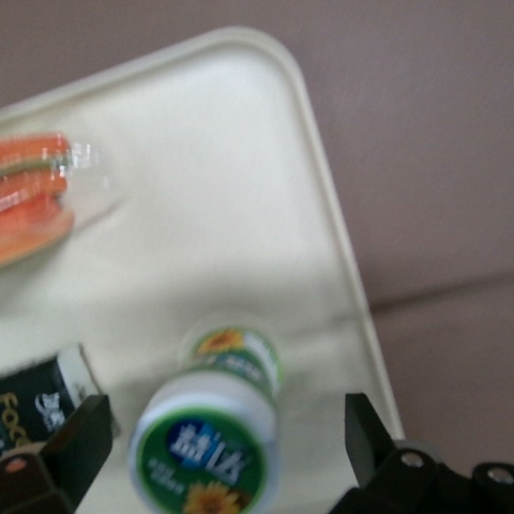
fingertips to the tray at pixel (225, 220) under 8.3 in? Yes
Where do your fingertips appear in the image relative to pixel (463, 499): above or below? Above
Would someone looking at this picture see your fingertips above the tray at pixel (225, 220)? No
